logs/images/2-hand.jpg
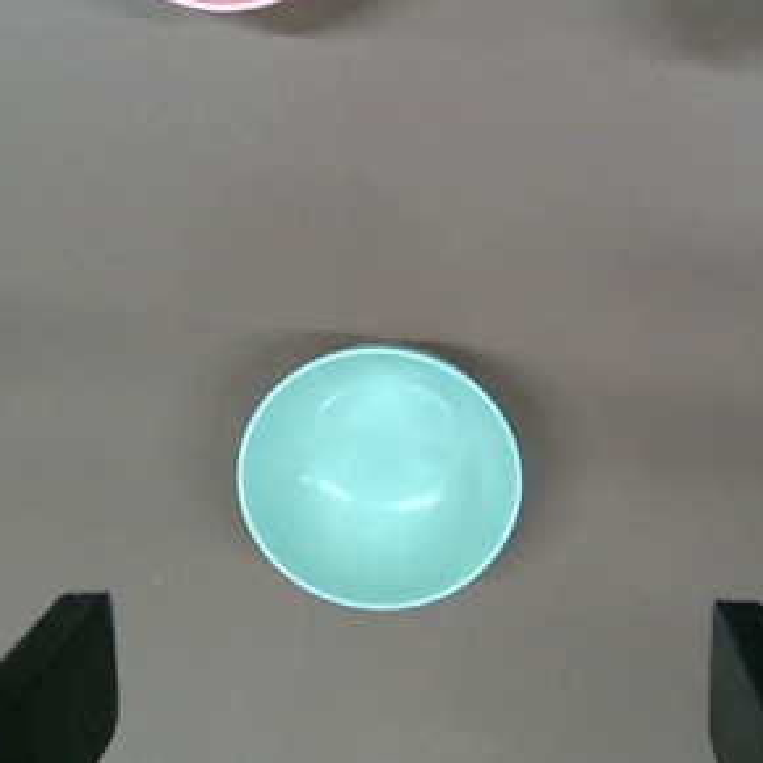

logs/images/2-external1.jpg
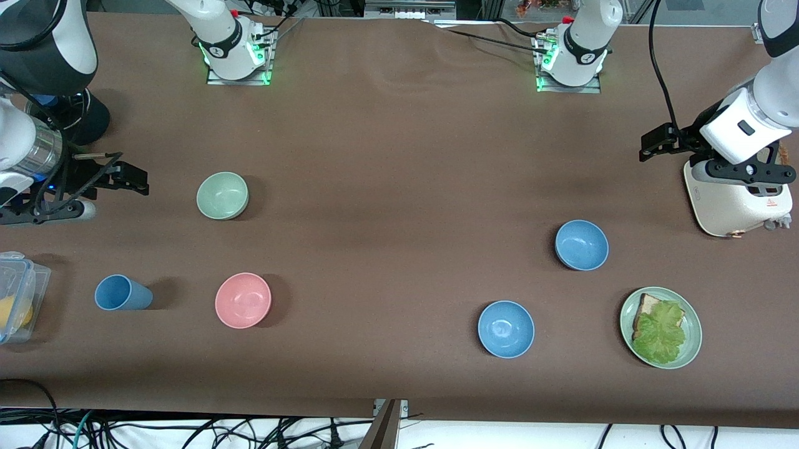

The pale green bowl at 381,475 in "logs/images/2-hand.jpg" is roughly 5.5 inches across.
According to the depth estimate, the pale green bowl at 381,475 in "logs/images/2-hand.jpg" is 20.9 inches from the camera.
